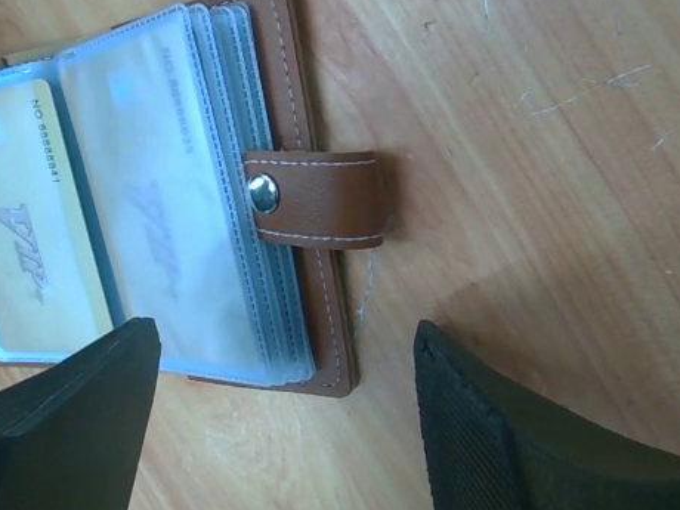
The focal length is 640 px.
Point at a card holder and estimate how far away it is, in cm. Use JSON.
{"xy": [182, 135], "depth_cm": 15.2}
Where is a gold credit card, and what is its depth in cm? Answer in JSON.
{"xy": [42, 312], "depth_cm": 20.7}
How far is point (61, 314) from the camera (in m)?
0.203
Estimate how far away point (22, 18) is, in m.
0.197
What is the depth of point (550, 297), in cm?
13.3
